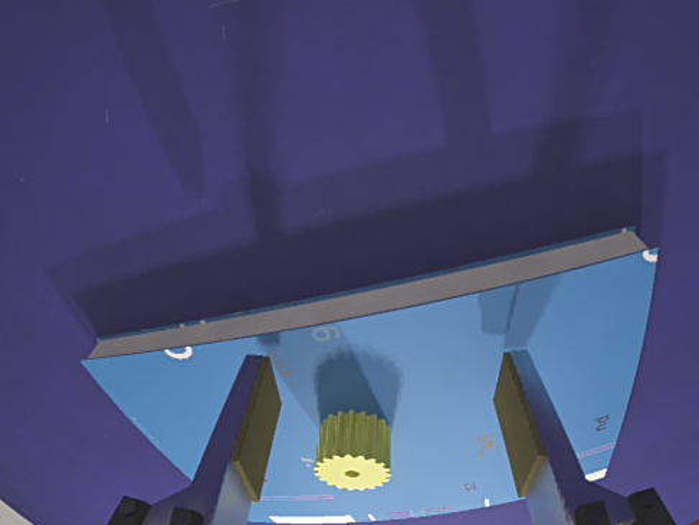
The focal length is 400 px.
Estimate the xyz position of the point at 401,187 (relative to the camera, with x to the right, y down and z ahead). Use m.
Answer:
(0.016, -0.022, 0.117)

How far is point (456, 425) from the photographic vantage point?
0.150 metres

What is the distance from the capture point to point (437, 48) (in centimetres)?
9.5

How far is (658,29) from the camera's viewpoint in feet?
0.263

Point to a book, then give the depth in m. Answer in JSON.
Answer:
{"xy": [404, 374], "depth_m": 0.135}

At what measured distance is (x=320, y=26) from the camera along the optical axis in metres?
0.095

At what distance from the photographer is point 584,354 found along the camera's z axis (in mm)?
126

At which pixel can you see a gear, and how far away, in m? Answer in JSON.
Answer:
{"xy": [354, 450], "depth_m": 0.134}

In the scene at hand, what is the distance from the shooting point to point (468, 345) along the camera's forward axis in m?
0.126

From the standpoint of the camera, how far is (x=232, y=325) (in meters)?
0.144

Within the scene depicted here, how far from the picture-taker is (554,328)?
4.74 inches

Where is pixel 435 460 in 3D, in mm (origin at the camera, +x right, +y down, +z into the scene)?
(38, 91, 166)
